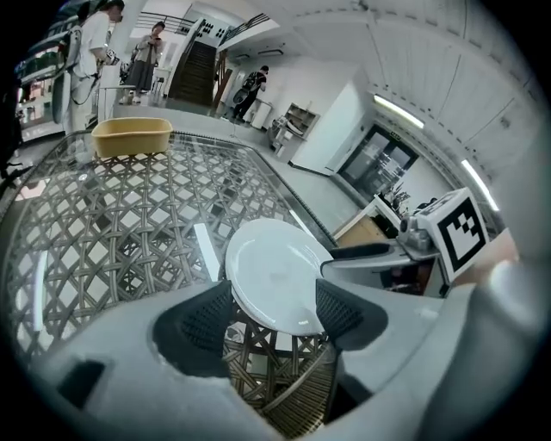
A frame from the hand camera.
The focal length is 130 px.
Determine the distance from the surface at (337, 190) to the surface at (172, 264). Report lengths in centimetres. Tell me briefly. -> Roughly 442 cm in a straight line.
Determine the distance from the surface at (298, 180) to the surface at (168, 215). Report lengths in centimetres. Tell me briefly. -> Roughly 264 cm in a straight line.
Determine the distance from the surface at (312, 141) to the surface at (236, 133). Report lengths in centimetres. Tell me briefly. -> Roughly 177 cm in a straight line.
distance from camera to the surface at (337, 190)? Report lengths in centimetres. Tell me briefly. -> Looks like 389 cm.
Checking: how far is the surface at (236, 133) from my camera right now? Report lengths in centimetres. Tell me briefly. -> Around 256 cm.
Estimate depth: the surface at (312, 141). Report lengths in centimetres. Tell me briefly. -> 273 cm, roughly.
